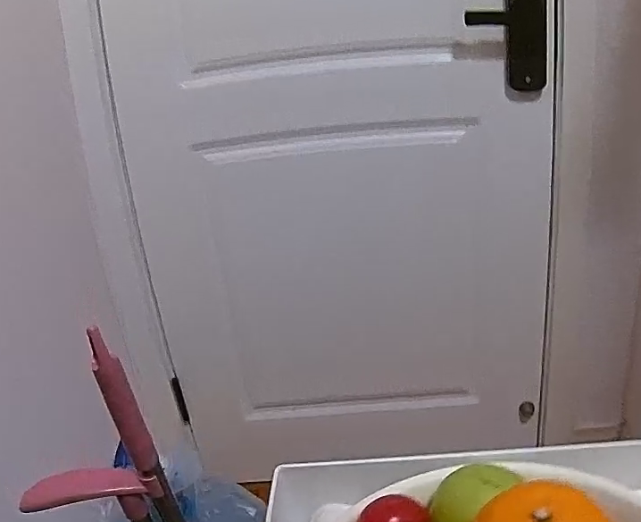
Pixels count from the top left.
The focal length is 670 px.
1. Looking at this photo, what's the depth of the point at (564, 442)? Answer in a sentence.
The camera sees the point at (564, 442) at a depth of 1.35 meters.
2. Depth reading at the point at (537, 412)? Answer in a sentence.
The point at (537, 412) lies at roughly 1.33 meters from the camera.
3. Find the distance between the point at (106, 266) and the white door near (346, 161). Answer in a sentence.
The estimated distance from the white door near (346, 161) to the point at (106, 266) is 0.48 meters.
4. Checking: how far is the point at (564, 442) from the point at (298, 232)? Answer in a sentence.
The point at (564, 442) and the point at (298, 232) are 0.74 meters apart.
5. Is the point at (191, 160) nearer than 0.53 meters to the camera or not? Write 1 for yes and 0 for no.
0
